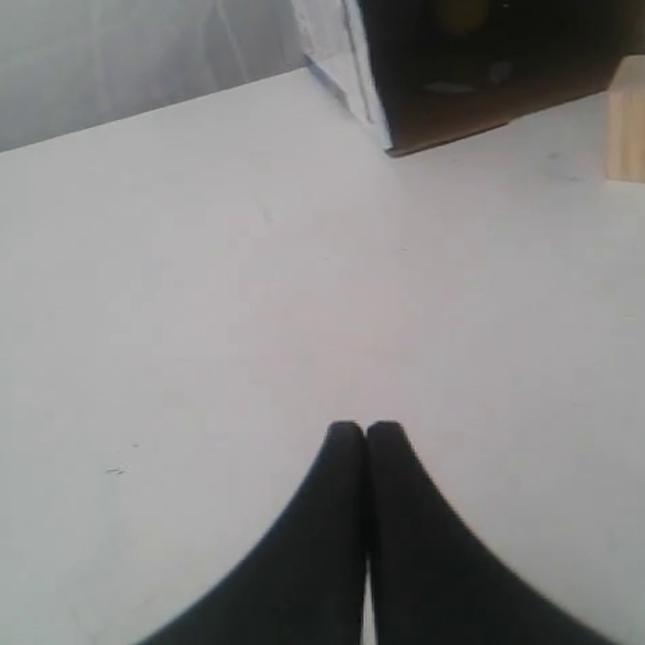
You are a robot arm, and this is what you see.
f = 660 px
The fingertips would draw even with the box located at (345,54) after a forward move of 435 mm.
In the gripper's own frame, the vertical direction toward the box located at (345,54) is up.
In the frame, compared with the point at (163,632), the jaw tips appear higher.
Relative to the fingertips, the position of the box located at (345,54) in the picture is higher.
